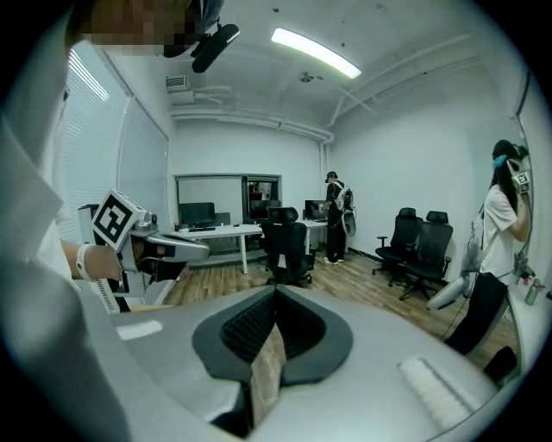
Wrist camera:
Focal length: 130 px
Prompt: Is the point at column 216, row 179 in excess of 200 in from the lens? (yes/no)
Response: No.

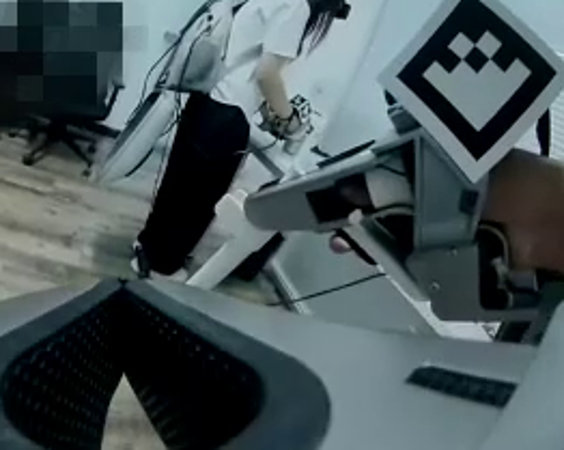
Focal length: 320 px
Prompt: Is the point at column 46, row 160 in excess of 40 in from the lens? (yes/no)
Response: Yes.

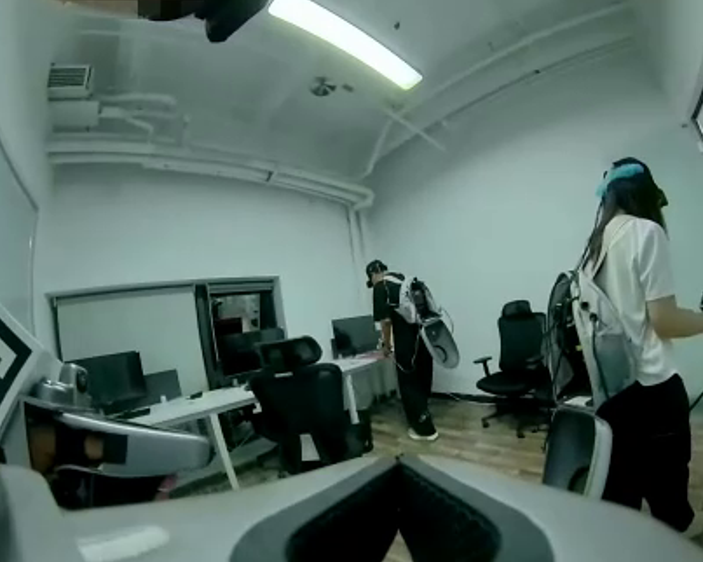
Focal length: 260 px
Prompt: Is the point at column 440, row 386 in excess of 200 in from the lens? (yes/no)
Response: No.

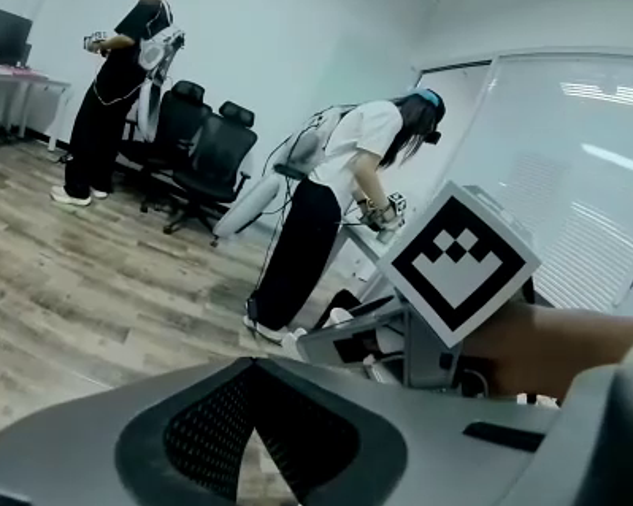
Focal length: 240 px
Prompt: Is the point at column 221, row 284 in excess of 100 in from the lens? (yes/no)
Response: No.

